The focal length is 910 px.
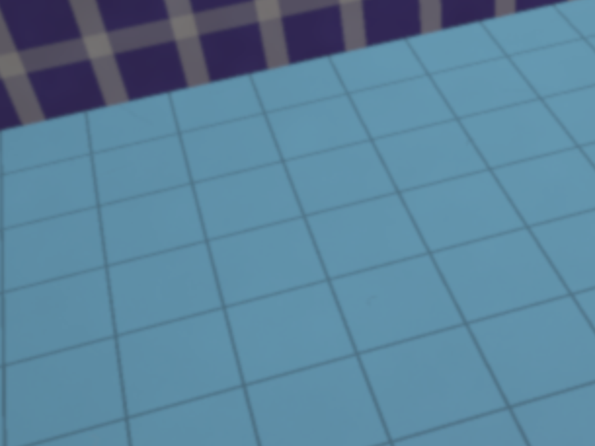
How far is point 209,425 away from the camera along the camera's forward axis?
0.175m

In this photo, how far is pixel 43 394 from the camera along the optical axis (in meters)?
0.188

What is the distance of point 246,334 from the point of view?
19.3 cm

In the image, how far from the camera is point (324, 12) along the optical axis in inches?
24.27
